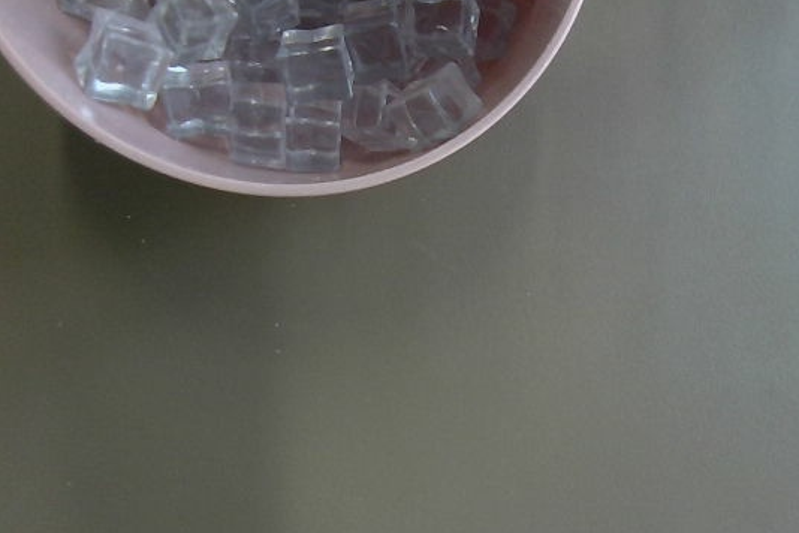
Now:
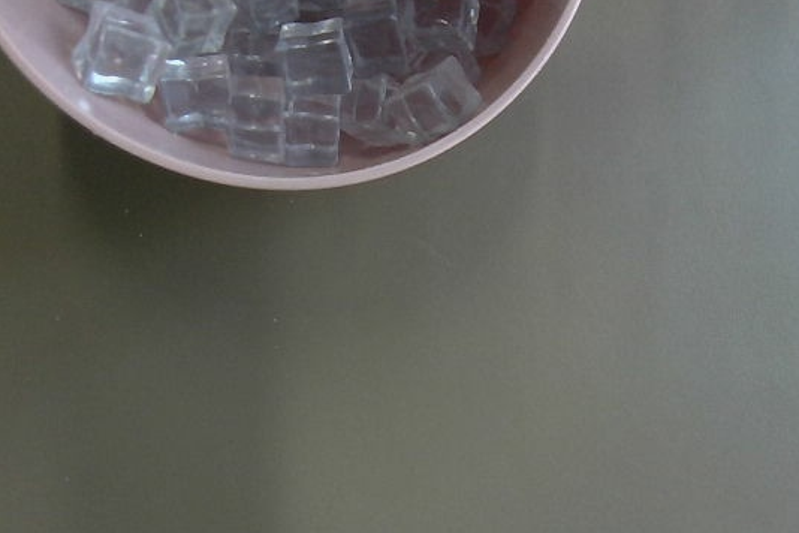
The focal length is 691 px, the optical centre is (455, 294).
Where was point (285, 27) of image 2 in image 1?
[286, 34]
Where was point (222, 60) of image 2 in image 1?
[223, 67]
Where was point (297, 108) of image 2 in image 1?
[298, 114]
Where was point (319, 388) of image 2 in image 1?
[321, 393]
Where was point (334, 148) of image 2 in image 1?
[335, 154]
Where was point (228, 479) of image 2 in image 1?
[230, 485]
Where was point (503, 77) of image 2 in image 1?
[503, 82]
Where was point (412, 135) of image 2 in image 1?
[413, 141]
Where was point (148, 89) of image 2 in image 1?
[150, 96]
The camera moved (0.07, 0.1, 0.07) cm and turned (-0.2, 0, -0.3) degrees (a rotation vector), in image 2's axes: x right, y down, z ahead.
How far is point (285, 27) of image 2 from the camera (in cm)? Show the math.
Match in image 1: (286, 34)
Lens distortion: small
With the camera's turn undone = (286, 34) rotated by (0.2, 0, 0.3) degrees = (287, 30)
Disparity in y = 30 − 27 = 3 px, too small to triangulate
Depth ≈ 24.5 cm
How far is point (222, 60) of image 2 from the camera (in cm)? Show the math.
Match in image 1: (223, 67)
Lens distortion: small
With the camera's turn undone = (223, 67) rotated by (0.2, 0, 0.3) degrees = (224, 63)
Disparity in y = 63 − 60 = 3 px, too small to triangulate
Depth ≈ 24.5 cm
